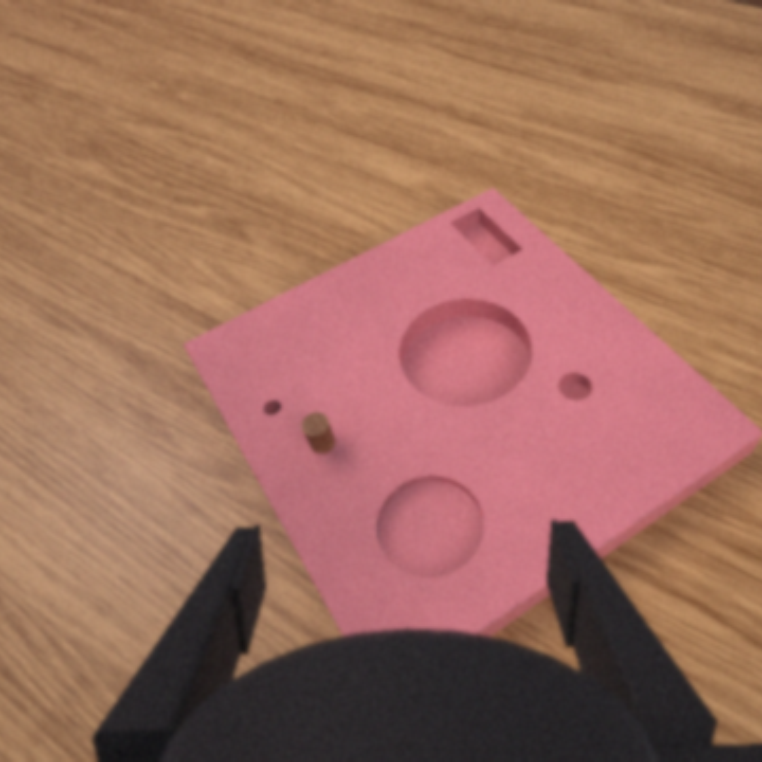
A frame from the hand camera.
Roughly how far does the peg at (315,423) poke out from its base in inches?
0.5in
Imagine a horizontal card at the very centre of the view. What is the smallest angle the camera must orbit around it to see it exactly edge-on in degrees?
55°
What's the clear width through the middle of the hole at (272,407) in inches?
0.3in
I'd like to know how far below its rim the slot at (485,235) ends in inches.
0.3in
